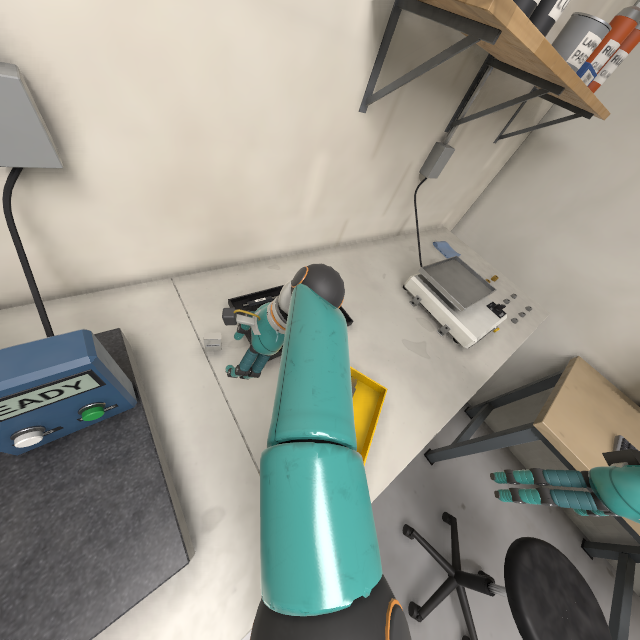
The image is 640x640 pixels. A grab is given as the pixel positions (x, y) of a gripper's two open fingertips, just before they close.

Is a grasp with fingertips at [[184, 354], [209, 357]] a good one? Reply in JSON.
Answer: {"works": false, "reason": "misses"}

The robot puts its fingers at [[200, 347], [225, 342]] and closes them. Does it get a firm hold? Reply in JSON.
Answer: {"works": true}

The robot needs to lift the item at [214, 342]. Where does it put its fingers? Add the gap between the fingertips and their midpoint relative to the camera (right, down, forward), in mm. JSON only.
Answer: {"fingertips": [[197, 342], [228, 344]], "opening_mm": 66, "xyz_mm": [-244, 54, 547]}

